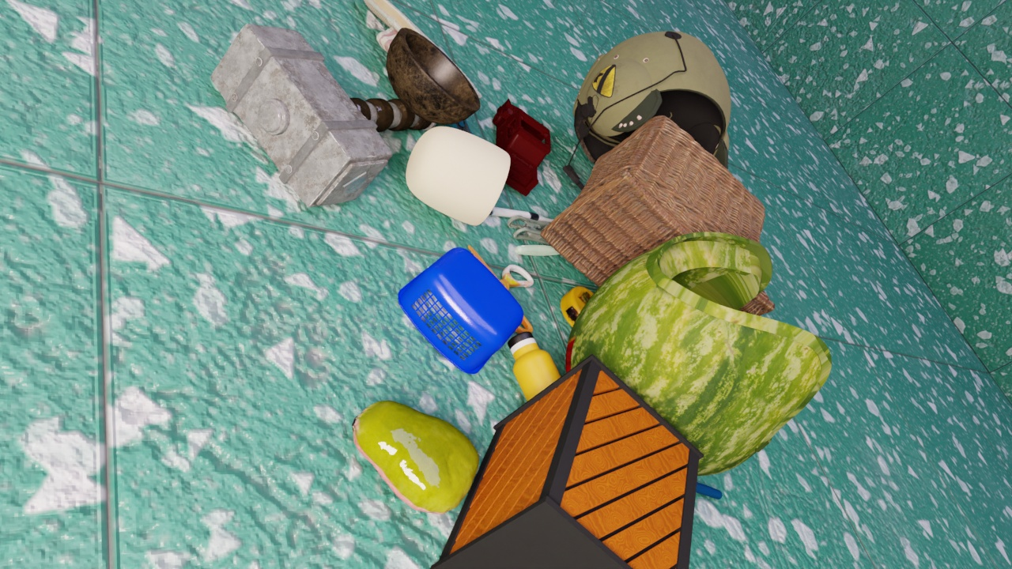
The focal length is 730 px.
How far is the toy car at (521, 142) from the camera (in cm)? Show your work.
Edges: (521, 110), (521, 194)
Actual size ~ 12.0 cm
Size in pixels = 194 - 110 = 84 px
Distance from the camera = focal length * actual size / size in pixels = 730 * 12.0 / 84 = 104.3 cm
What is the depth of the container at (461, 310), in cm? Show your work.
Edges: (423, 271), (500, 348)
Actual size ~ 11.1 cm
Size in pixels = sqrt((500 - 423)**2 + (348 - 271)**2) = 109 px
Distance from the camera = focal length * actual size / size in pixels = 730 * 11.1 / 109 = 74.3 cm
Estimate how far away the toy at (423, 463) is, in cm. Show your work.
Edges: (361, 412), (466, 494)
Actual size ~ 10.9 cm
Size in pixels = sqrt((466 - 361)**2 + (494 - 412)**2) = 133 px
Distance from the camera = focal length * actual size / size in pixels = 730 * 10.9 / 133 = 59.8 cm
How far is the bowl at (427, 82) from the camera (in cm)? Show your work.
Edges: (390, 43), (466, 119)
Actual size ~ 12.2 cm
Size in pixels = sqrt((466 - 390)**2 + (119 - 43)**2) = 107 px
Distance from the camera = focal length * actual size / size in pixels = 730 * 12.2 / 107 = 83.2 cm
